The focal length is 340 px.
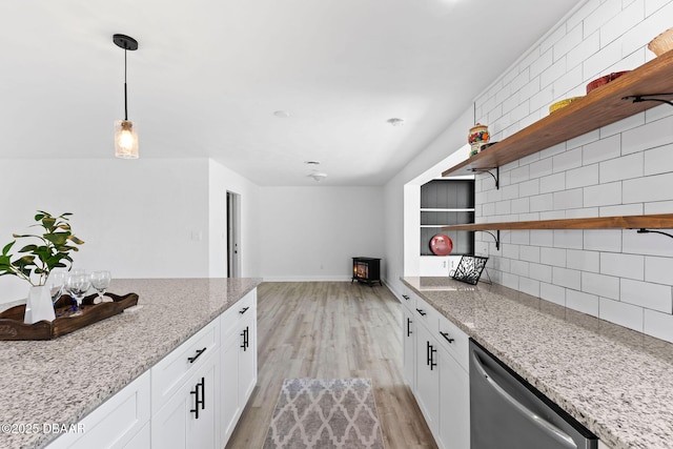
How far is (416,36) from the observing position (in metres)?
1.86

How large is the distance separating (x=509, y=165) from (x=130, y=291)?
105 inches

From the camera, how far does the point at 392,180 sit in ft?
23.3

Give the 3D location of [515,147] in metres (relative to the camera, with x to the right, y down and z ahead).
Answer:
(0.98, -0.42, 1.84)

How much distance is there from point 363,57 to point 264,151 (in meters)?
2.79

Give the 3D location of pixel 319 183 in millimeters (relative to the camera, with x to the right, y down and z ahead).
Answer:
(-411, -973, 7957)

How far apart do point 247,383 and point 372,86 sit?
2.38m

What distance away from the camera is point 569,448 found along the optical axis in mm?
814

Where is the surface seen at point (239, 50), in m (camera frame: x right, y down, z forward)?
(-0.58, -1.04, 2.02)

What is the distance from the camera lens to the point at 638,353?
1066mm

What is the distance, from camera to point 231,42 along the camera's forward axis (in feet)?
6.30

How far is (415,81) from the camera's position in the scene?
2.41 meters

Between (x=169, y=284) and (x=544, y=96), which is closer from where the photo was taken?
(x=544, y=96)

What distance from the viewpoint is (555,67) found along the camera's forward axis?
1791 mm

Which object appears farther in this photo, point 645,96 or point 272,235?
point 272,235

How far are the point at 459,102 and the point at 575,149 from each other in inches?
52.1

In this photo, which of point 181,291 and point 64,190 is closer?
point 181,291

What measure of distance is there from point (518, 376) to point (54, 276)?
1895 mm

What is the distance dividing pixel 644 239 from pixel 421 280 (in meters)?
1.59

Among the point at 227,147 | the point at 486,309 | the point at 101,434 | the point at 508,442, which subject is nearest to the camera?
the point at 101,434

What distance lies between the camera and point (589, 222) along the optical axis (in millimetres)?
1251

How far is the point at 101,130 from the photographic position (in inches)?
144

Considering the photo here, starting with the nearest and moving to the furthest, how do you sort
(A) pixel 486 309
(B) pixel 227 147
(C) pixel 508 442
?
(C) pixel 508 442 < (A) pixel 486 309 < (B) pixel 227 147
